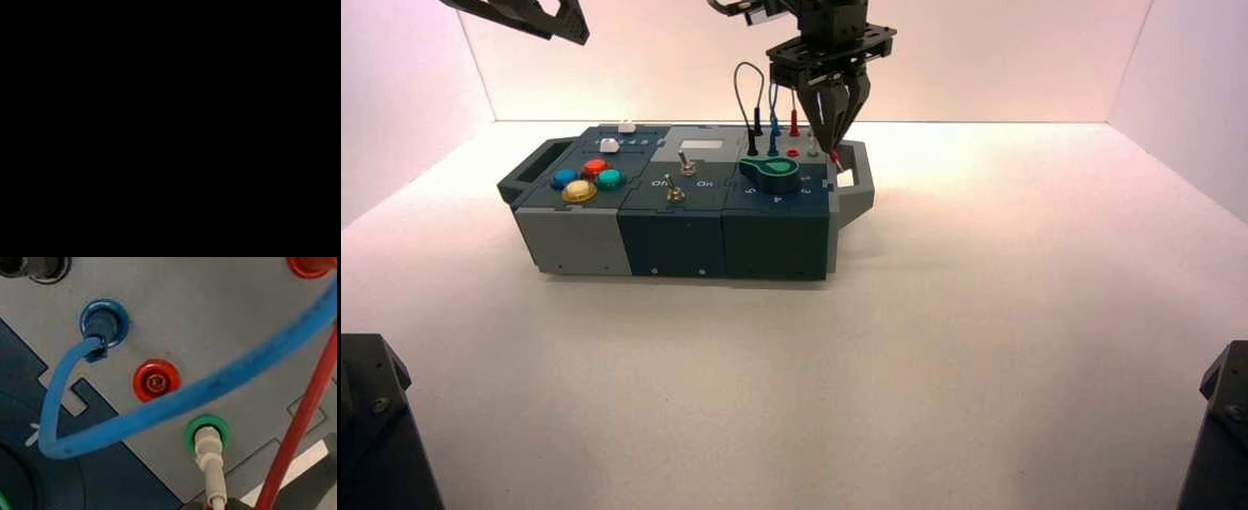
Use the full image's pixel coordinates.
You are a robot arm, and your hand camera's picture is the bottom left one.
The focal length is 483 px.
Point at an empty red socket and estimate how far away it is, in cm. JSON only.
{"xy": [156, 380], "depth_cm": 14.4}
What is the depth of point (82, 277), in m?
0.13
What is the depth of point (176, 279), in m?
0.13
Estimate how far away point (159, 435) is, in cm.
15.1
